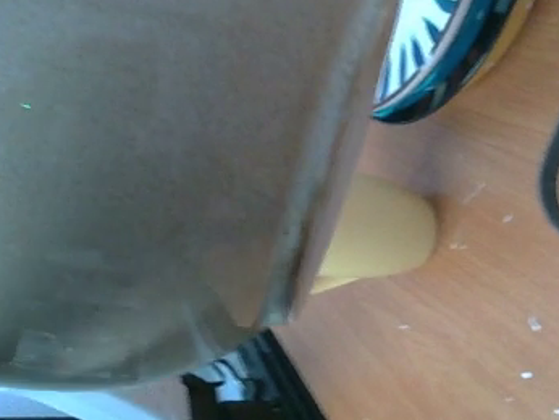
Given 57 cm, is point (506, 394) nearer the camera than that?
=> yes
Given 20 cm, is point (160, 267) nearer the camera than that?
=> yes
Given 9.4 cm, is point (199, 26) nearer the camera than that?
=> yes
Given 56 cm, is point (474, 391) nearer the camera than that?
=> yes
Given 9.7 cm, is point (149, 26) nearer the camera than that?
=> yes
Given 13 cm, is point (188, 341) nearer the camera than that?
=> yes
